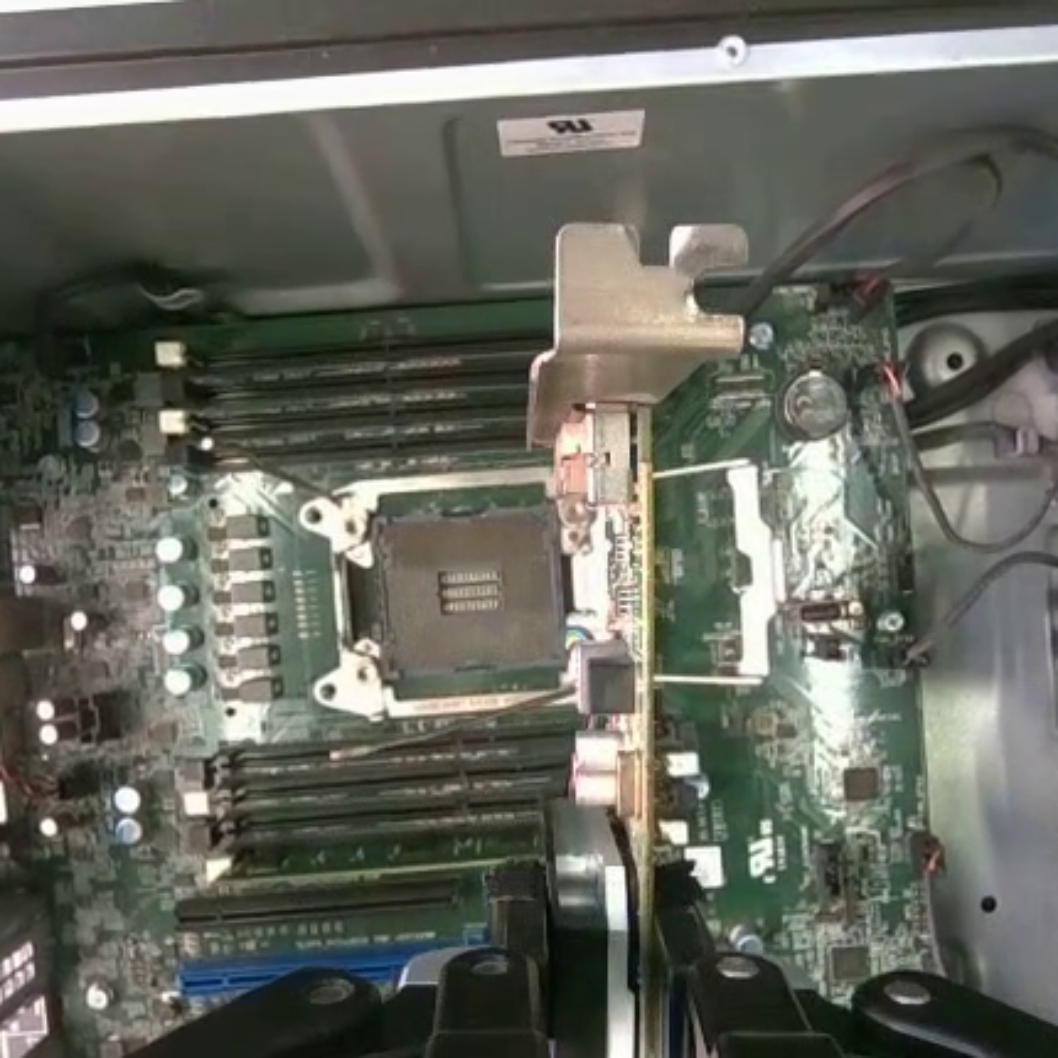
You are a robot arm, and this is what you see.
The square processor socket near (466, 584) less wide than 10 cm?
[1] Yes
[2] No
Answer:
[1] Yes
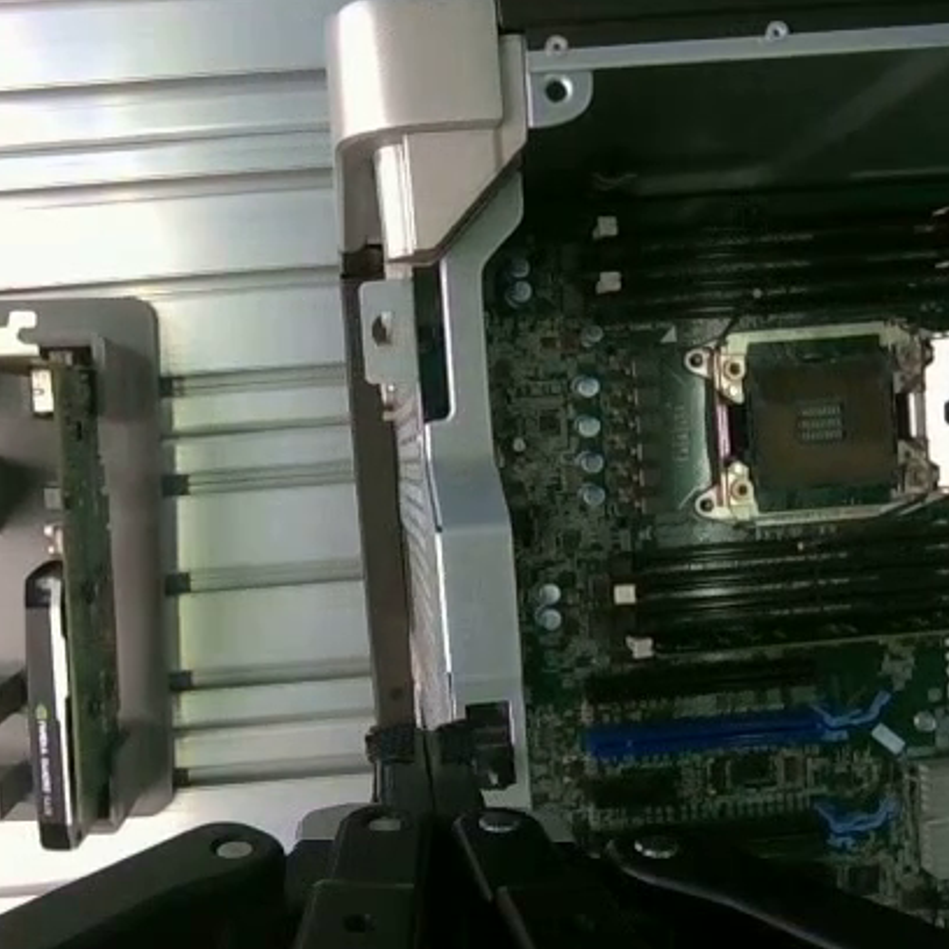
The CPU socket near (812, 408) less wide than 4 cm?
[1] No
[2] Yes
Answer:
[1] No
